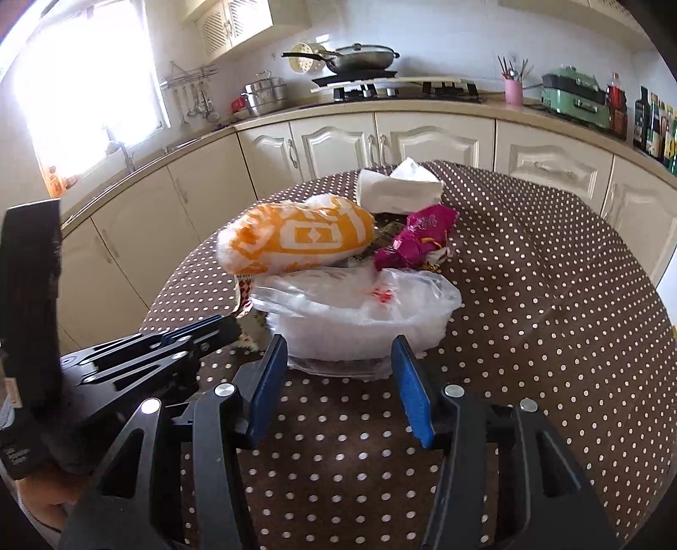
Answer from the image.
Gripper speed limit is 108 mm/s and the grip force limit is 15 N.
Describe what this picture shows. A black gripper with blue-tipped fingers reaches toward a pile of plastic bags and packages on a dotted tablecloth, with kitchen cabinets and a counter behind.
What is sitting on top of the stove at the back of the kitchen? A frying pan with a lid.
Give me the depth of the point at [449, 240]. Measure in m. 0.229 m
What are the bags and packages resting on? They are on a table covered with a brown cloth with white dots.
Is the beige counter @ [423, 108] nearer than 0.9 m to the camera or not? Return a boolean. True
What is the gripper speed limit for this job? The gripper speed limit is 108 mm/s.
